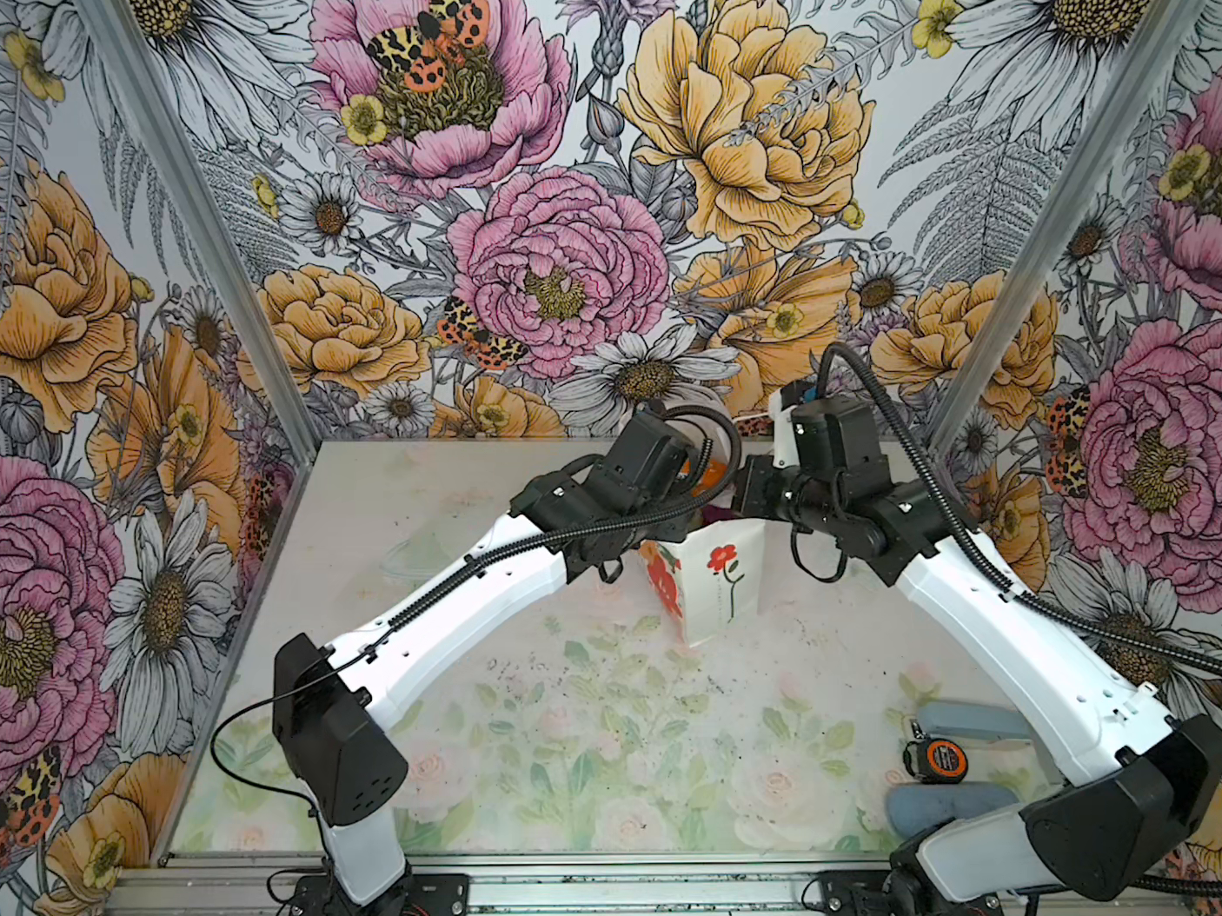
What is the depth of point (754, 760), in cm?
86.7
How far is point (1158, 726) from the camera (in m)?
0.43
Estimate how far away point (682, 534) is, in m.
0.69
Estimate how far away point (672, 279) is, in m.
1.02
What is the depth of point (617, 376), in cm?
115.7
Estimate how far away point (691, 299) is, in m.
1.05
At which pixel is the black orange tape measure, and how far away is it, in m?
(937, 760), 0.834 m
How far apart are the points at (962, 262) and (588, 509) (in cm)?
82.8
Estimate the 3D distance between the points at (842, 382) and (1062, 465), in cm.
36.3
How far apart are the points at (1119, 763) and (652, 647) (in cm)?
61.1
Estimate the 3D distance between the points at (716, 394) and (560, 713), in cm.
62.8
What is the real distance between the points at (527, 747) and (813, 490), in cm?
51.4
